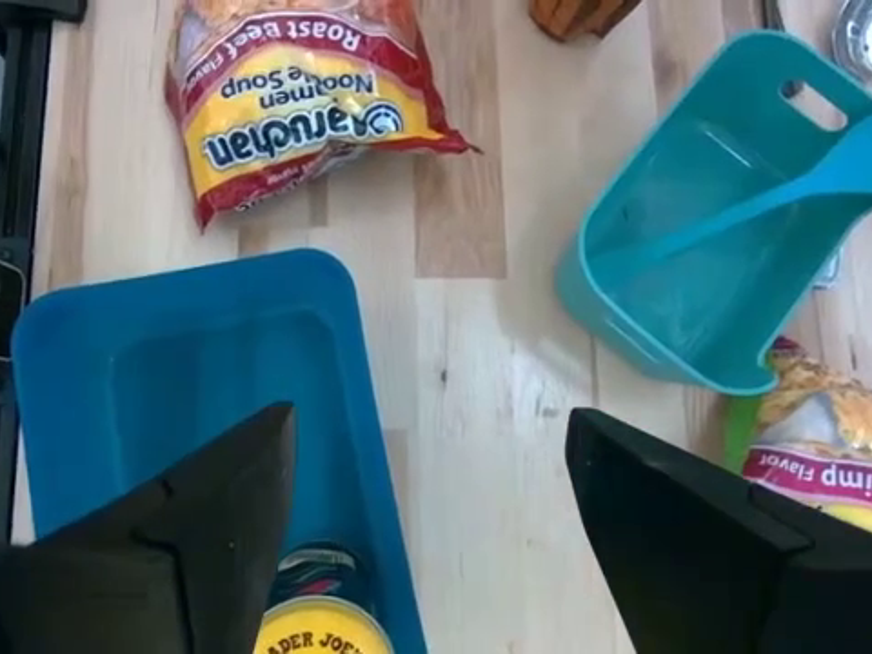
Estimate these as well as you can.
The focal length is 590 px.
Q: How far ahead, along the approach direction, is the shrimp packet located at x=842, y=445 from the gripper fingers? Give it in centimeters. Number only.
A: 12.1
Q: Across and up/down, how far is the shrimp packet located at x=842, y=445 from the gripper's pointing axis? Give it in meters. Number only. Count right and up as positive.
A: 0.187, -0.079
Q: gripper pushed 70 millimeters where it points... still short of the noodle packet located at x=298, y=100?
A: yep
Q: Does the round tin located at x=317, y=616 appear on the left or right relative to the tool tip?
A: left
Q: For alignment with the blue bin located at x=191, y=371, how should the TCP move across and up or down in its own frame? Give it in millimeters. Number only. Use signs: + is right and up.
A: -101, -61
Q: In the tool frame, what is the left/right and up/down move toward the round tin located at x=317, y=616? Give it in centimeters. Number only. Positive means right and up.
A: -2.9, -8.0
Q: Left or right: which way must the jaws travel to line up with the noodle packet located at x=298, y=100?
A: left
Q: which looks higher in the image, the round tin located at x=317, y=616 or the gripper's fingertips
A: the gripper's fingertips
